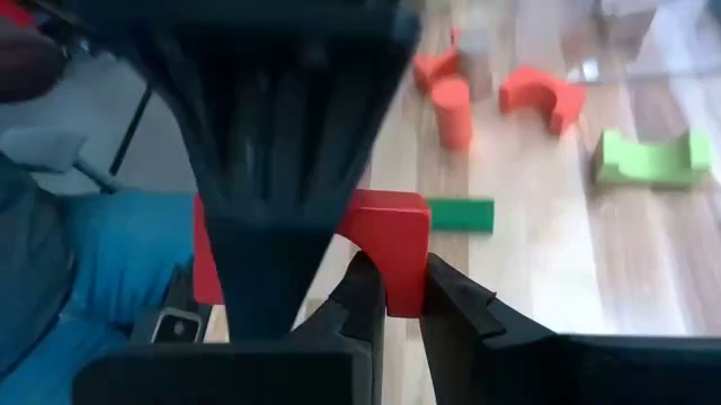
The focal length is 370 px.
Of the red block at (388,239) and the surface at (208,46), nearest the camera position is the surface at (208,46).
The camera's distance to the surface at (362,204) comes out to 0.09 m.
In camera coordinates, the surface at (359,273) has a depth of 0.09 m.
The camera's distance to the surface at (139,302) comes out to 0.69 m.
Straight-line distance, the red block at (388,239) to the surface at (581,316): 0.22 m.
